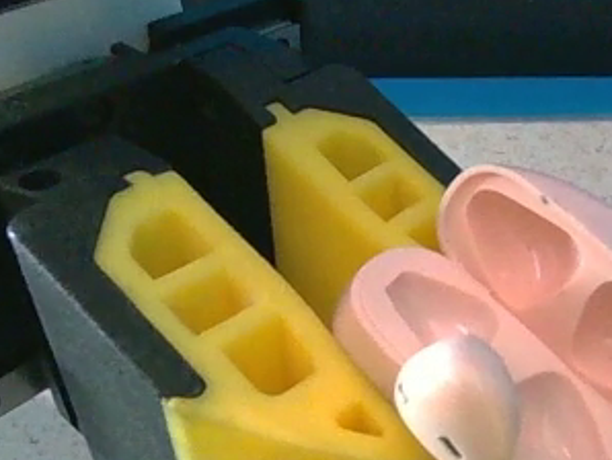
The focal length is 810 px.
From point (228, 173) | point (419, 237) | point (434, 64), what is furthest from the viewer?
point (434, 64)

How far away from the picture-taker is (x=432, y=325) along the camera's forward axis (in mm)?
110

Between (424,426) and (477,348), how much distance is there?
1.1 centimetres

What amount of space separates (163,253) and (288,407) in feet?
0.106

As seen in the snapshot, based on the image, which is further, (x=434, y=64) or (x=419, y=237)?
(x=434, y=64)

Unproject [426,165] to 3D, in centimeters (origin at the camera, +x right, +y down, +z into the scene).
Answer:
(2.1, -1.1, 13.9)

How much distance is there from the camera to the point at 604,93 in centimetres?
70.5

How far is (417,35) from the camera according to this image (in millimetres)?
673

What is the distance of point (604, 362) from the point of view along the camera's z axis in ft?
0.354

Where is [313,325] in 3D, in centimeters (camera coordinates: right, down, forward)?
(0.1, 1.4, 11.5)

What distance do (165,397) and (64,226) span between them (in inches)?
1.19

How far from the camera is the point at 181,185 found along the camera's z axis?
0.126 m

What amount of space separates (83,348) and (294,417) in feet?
0.109

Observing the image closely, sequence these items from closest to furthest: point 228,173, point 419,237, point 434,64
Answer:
point 419,237 < point 228,173 < point 434,64

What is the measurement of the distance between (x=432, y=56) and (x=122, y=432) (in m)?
0.606

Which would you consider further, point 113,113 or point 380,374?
point 113,113

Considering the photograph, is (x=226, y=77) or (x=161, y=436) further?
(x=226, y=77)

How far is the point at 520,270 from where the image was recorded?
0.115 m

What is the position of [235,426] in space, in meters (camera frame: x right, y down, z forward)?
(-0.009, 0.025, 0.103)

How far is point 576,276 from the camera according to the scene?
10.6 cm

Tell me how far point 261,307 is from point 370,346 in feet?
0.056

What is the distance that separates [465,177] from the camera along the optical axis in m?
0.113

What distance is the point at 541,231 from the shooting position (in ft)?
0.366
